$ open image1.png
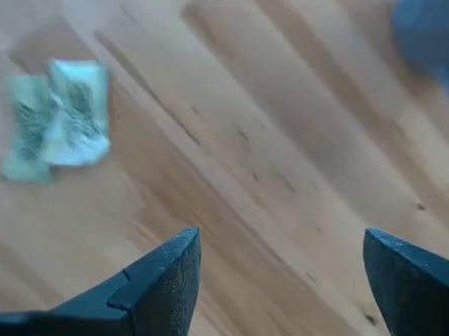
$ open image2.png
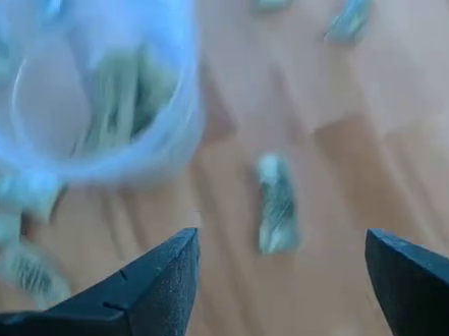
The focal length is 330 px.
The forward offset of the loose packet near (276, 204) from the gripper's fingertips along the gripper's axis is 4 inches.
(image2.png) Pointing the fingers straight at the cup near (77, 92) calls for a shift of 5 inches to the left and 1 inch up.
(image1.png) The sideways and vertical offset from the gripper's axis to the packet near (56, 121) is 5 inches to the left and 1 inch up.
